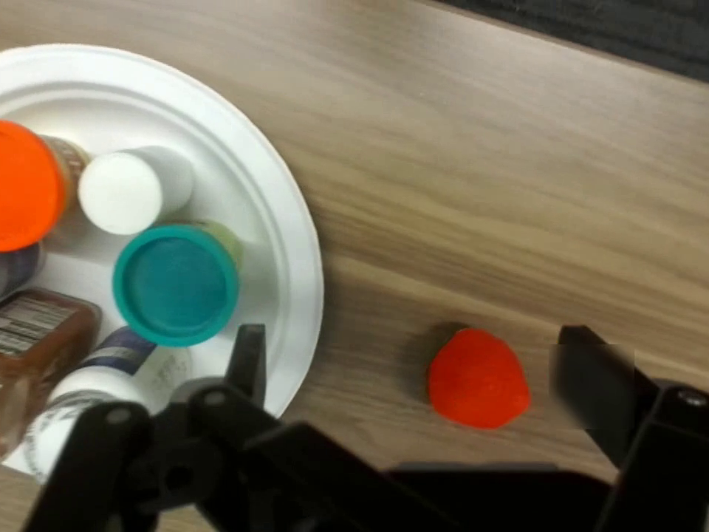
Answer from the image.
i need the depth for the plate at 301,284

Approx. 253 mm.

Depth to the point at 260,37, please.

Approx. 240 mm.

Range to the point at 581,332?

Approx. 149 mm.

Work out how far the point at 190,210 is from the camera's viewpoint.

Approx. 257 mm.

